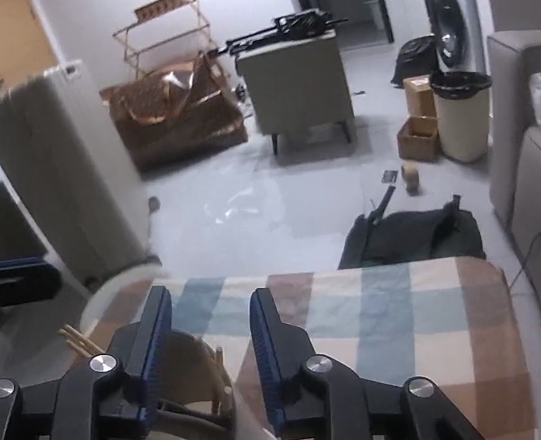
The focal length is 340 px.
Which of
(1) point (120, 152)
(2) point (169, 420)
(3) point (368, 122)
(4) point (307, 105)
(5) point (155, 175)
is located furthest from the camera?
(5) point (155, 175)

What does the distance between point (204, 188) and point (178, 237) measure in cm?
33.3

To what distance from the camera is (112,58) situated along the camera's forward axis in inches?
96.48

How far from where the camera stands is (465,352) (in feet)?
0.998

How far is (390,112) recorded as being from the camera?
167.2 centimetres

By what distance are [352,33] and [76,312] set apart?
371.8 centimetres

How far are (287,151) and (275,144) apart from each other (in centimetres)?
6.8

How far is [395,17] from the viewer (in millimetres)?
2509

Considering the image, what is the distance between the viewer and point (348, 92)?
53.56 inches

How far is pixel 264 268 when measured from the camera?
3.376ft

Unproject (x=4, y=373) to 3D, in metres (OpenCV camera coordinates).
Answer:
(-0.889, 0.555, 0.835)

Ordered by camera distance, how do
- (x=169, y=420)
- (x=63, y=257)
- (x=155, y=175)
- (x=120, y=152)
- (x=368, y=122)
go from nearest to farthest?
(x=169, y=420) → (x=63, y=257) → (x=120, y=152) → (x=368, y=122) → (x=155, y=175)

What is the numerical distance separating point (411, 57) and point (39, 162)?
187.2cm

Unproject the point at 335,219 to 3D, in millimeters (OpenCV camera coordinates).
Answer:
(215, -2, 1120)

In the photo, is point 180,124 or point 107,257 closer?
point 107,257

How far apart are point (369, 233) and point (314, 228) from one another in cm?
24.0

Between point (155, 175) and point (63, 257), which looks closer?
point (63, 257)

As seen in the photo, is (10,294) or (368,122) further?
(368,122)

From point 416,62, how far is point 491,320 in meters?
1.777

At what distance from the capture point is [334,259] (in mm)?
976

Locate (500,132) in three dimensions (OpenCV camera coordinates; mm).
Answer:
(607, -213, 727)

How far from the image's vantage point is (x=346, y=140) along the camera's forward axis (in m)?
1.527

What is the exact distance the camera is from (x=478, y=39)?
1072 mm
